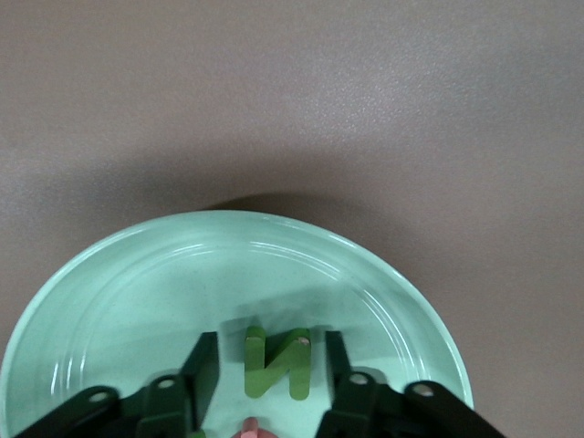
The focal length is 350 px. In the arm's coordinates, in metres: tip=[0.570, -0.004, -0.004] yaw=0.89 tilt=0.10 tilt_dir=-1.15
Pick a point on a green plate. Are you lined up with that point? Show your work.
Green plate: at (119, 318)
Going straight down, the gripper lands at: (270, 349)
Error right in the picture ≈ -0.068 m
Error up in the picture ≈ 0.016 m
Picture right, in the arm's axes = (cos(yaw), sin(yaw)) = (cos(0.89), sin(0.89)) = (0.629, 0.777)
Picture up, in the arm's axes = (-sin(yaw), cos(yaw)) = (-0.777, 0.629)
Move = error right × picture right + error up × picture up = -0.068 × (0.629, 0.777) + 0.016 × (-0.777, 0.629) = (-0.055, -0.043) m
Target = tip + move = (0.570, -0.004) + (-0.055, -0.043) = (0.515, -0.047) m
Distance to move = √((-0.055)² + (-0.043)²) = 0.070 m
Lined up (within 0.02 m)? 0.070 ≥ 0.02, so no
